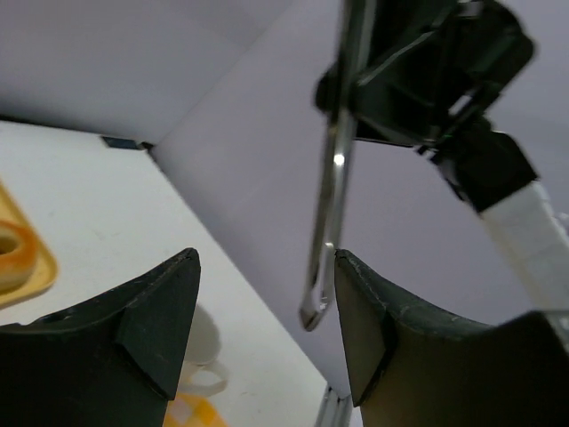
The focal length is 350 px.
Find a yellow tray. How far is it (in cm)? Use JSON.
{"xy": [44, 276], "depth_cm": 41.1}
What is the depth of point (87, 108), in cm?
64.2
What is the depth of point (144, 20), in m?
0.554
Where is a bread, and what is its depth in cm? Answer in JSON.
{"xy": [19, 242], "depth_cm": 37.6}
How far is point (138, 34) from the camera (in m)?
0.571
